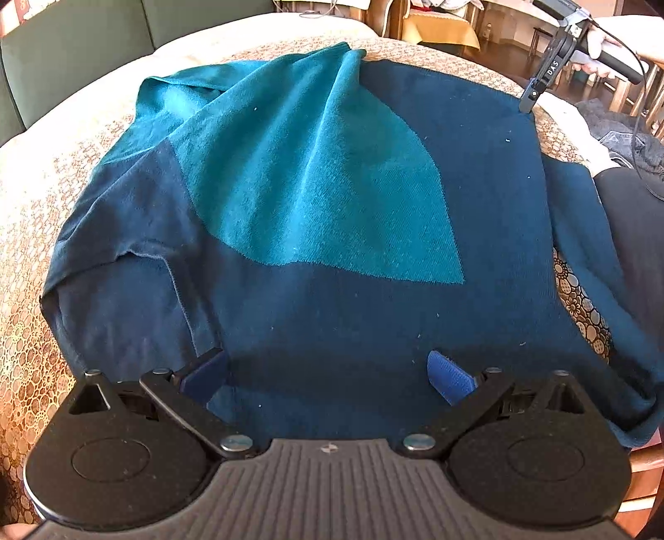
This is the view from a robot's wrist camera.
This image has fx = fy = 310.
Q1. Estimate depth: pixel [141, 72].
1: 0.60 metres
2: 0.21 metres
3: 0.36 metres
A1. 1

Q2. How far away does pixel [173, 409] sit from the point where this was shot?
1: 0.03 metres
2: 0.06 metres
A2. 2

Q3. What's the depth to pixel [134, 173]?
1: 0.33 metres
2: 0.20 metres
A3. 2

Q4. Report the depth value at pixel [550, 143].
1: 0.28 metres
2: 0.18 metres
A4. 1

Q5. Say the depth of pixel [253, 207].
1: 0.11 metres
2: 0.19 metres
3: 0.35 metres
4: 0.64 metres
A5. 2

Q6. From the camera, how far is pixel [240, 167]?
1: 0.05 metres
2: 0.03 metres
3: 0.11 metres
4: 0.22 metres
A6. 4

